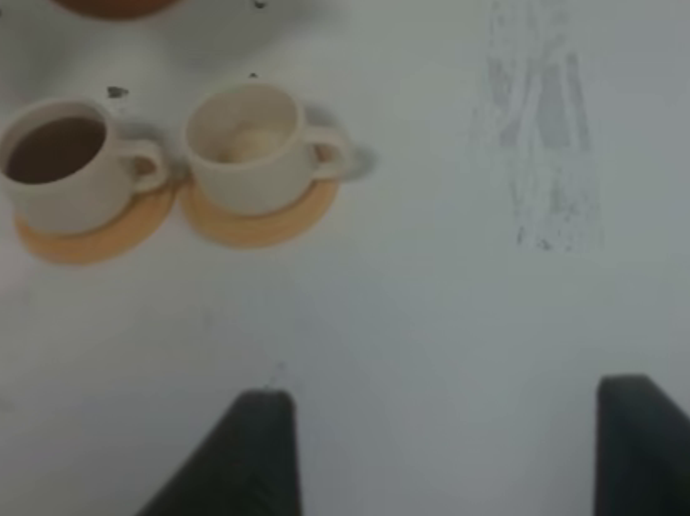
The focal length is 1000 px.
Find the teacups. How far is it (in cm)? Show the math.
Location: (60, 165)
Edges: (34, 104), (114, 217)
Apparent size = √((114 - 34)² + (217 - 104)²) = 138 px
Actual size ≈ 4.6 cm
Depth = focal length × actual size / apparent size = 1000 × 4.6 / 138 = 33.3 cm
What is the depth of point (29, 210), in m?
0.306
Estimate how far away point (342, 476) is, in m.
0.257
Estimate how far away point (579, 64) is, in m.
0.356
